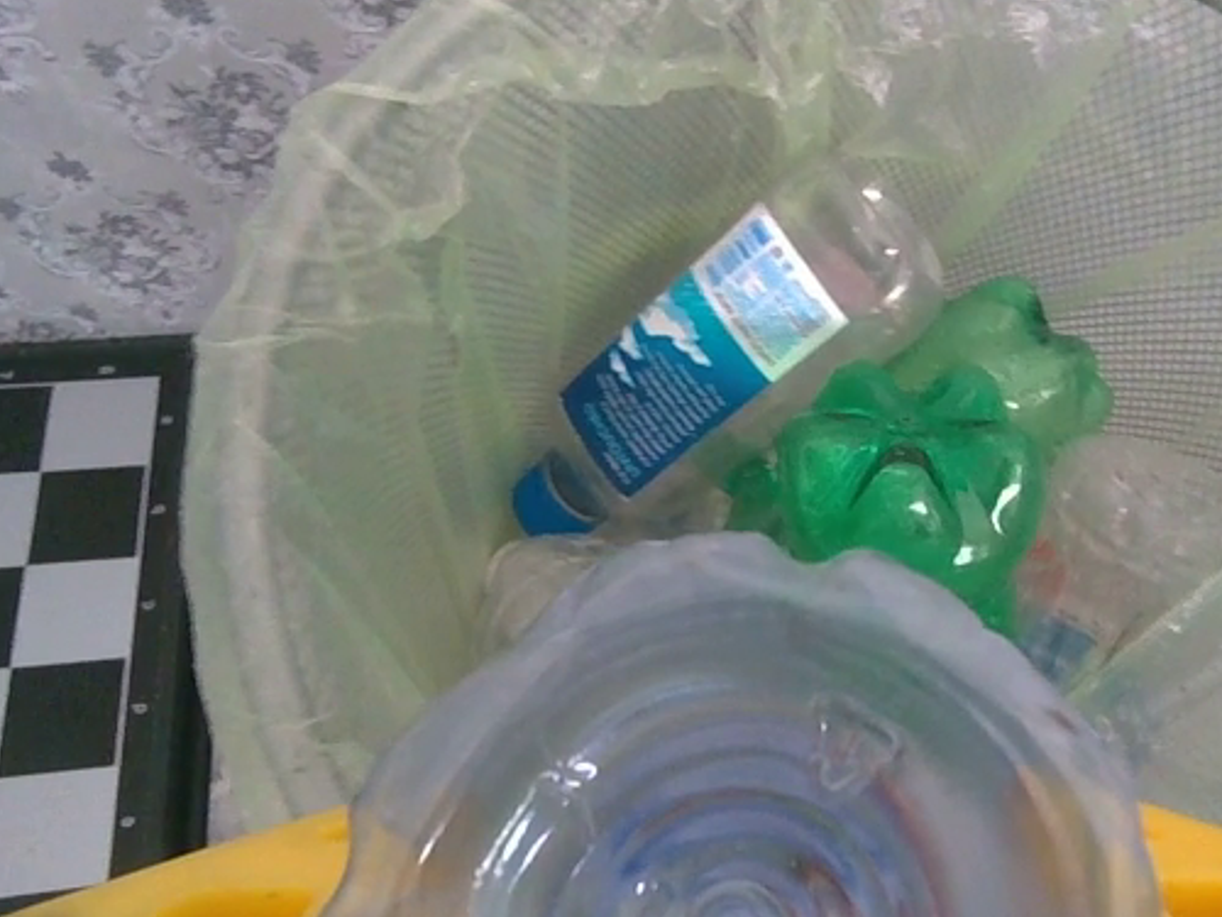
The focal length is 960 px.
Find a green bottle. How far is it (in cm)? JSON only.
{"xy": [925, 478], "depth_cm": 21.7}
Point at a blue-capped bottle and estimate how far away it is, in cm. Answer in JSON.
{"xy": [827, 277], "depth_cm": 26.4}
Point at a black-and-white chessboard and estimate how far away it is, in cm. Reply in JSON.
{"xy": [64, 759], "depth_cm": 34.2}
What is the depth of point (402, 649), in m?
0.167
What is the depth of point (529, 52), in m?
0.194
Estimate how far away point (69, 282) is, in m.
0.370
